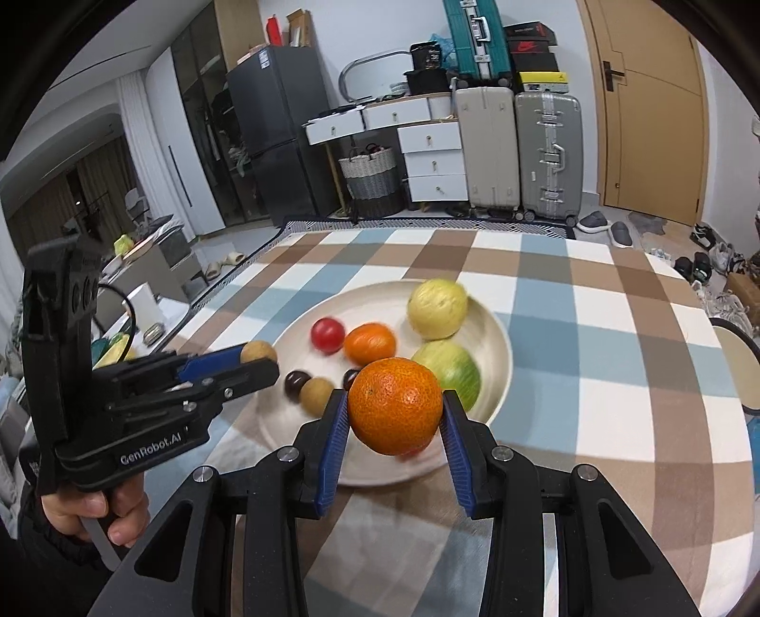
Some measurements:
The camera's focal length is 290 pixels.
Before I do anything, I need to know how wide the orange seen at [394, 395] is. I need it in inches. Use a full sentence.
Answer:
From the image, the width of the orange seen at [394, 395] is estimated at 1.5 in.
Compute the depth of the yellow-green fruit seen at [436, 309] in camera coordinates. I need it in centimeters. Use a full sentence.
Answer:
The yellow-green fruit seen at [436, 309] has a depth from the camera of 22.9 cm.
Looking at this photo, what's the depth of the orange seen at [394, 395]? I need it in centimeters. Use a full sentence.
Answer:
Along the camera's viewing axis, the orange seen at [394, 395] is 10.8 cm out.
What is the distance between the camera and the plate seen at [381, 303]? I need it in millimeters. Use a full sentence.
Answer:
The estimated depth of the plate seen at [381, 303] from the camera is 302 mm.
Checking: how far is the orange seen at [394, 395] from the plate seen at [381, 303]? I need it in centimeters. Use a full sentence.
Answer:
The orange seen at [394, 395] and the plate seen at [381, 303] are 20.1 cm apart.
